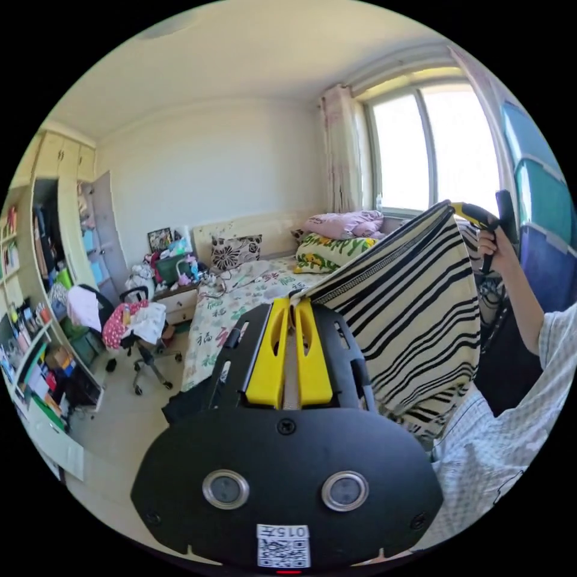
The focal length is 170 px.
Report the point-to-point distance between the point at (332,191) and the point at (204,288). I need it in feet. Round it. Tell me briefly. Roughly 9 ft in a straight line.
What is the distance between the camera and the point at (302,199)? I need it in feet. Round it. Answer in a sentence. It's 10 ft away.
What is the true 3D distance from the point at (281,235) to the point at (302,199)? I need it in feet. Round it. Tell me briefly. About 3 ft apart.
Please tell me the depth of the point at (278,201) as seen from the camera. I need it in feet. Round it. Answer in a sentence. It's roughly 9 ft from the lens.
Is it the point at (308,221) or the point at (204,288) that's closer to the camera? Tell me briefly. The point at (204,288).
